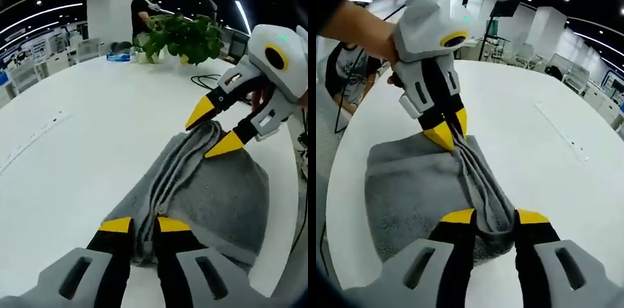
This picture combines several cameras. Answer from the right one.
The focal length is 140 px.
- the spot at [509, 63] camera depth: 2320 millimetres
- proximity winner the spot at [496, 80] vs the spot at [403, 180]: the spot at [403, 180]
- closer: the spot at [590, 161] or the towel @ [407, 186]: the towel @ [407, 186]
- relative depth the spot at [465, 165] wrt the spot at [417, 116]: 22 millimetres
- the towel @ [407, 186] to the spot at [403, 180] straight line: 11 millimetres
